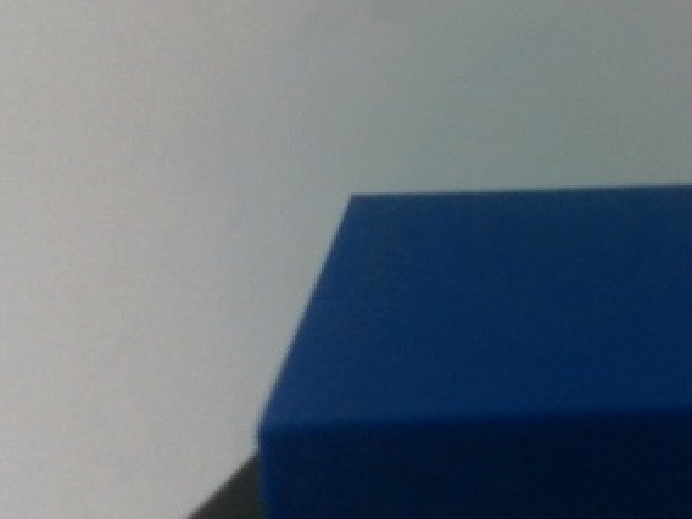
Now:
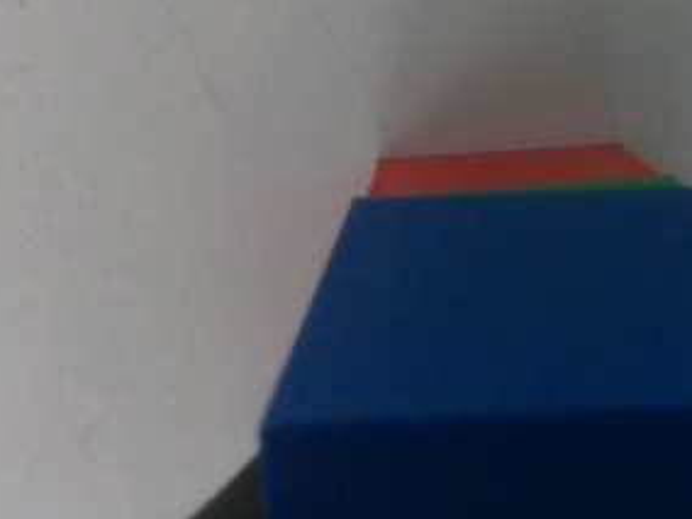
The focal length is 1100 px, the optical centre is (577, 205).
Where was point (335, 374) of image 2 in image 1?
on the gripper
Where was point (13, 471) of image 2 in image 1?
[442, 59]
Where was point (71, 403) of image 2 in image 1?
out of view
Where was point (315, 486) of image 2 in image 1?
on the gripper
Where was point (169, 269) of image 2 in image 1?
out of view
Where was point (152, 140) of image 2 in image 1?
out of view
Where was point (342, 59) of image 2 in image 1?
out of view
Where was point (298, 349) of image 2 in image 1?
on the gripper
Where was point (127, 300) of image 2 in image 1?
out of view
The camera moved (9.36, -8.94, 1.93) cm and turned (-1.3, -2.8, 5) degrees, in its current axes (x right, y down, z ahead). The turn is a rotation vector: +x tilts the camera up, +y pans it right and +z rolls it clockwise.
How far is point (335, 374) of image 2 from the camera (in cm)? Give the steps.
Same point in image 1: it moves with the camera, so can't triangulate
Depth by eye ≈ 9.4 cm
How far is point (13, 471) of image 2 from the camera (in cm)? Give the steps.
Same point in image 1: (442, 59)
Lens distortion: small
Without the rotation = (442, 59) rotated by (1.3, 2.8, -5) degrees = (483, 44)
Disparity in x = 483 - 13 = 470 px
Pixels from centre = 483 - 577 = -94 px
Depth = (focal length * move right - pixels from centre * move ahead) / disparity = (1100 * 9.36 - (-94) * 1.93) / 470 = (10296 - (-181.42)) / 470 = 10477.42 / 470 = 22.3 cm
